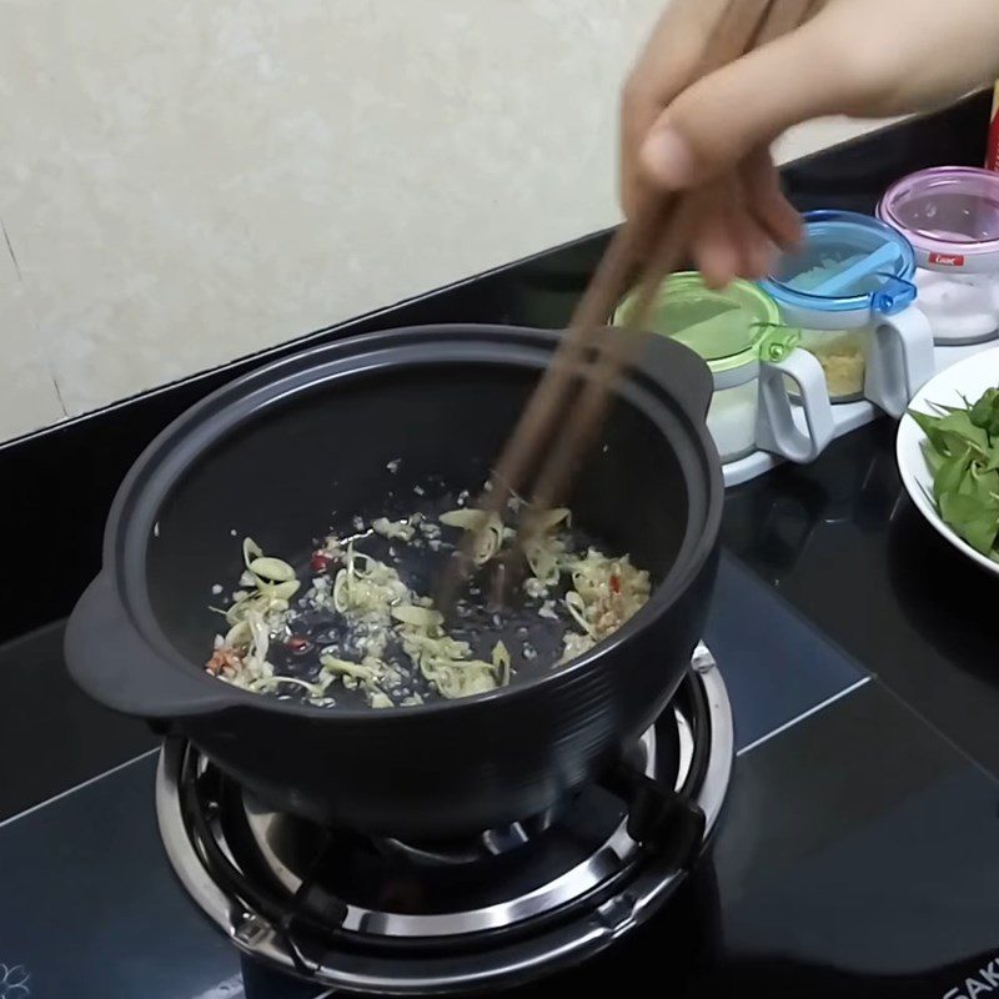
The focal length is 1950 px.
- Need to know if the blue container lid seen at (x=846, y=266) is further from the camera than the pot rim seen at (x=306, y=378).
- Yes
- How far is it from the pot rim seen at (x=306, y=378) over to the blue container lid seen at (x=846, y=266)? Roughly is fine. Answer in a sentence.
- The blue container lid seen at (x=846, y=266) lies at a distance from the pot rim seen at (x=306, y=378) of about 31 cm.
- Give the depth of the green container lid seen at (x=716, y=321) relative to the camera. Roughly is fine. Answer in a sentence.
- The green container lid seen at (x=716, y=321) sits 93 cm from the camera.
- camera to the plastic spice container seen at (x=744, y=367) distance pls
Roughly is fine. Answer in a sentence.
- The estimated depth of the plastic spice container seen at (x=744, y=367) from the camera is 88 cm.
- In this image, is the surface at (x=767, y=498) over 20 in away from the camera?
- Yes
